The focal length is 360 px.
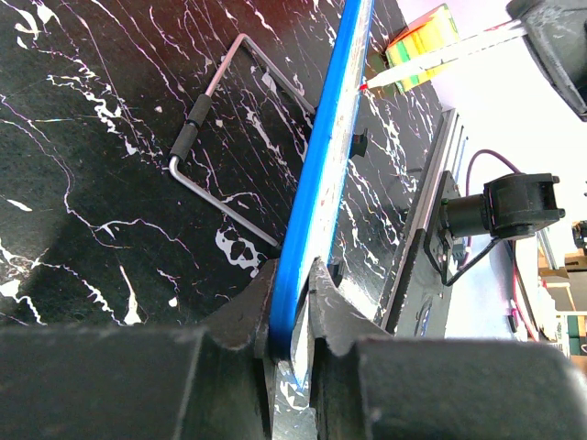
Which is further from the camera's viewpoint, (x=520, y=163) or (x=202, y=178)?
(x=520, y=163)

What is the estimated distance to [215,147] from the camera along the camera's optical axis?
26.4 cm

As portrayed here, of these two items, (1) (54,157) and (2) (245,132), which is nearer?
(1) (54,157)

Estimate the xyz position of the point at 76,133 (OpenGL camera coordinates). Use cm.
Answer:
(-12.0, 4.9, -19.4)

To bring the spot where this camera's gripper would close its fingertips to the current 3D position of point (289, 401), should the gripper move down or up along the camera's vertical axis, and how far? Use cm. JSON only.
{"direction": "down", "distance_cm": 11.8}

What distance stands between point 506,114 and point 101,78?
781 mm

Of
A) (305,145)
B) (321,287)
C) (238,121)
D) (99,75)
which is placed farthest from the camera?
(305,145)

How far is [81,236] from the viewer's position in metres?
0.188

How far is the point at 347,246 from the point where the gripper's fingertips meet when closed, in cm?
22.9

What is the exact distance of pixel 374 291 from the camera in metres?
0.397

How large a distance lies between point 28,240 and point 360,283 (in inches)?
11.55

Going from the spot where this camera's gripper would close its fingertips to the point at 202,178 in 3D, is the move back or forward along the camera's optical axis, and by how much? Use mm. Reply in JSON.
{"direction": "forward", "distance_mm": 101}

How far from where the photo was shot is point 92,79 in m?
0.206

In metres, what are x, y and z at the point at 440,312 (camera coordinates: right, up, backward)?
(0.209, -0.127, -0.509)

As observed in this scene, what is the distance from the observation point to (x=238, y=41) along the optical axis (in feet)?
0.982

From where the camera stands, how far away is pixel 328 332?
0.079m

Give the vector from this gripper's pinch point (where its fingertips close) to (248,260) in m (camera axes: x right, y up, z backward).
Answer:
(-0.033, -0.009, -0.120)

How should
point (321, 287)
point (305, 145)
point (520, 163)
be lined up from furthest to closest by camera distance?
point (520, 163) → point (305, 145) → point (321, 287)

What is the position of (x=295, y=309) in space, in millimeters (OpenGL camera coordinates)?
(0, -23, -97)

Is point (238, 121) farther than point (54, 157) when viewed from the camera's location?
Yes

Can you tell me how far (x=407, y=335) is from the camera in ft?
1.417

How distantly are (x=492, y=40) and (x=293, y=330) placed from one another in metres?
0.216

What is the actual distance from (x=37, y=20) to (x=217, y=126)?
0.118 meters

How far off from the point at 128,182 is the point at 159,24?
119 millimetres

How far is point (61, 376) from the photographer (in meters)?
0.031

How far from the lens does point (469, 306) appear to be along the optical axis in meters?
0.608

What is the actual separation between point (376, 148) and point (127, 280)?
1.140 feet
